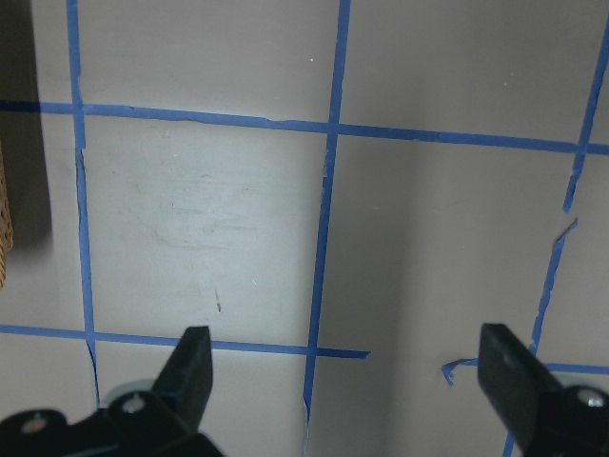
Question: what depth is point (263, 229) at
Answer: Around 45.0cm.

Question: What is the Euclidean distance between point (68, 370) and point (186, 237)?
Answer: Around 21.1cm.

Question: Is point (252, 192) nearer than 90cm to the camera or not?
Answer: Yes.

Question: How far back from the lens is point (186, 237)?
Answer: Around 45.3cm.

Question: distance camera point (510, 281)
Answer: Around 46.4cm.

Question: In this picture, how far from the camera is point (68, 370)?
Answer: Around 49.5cm.

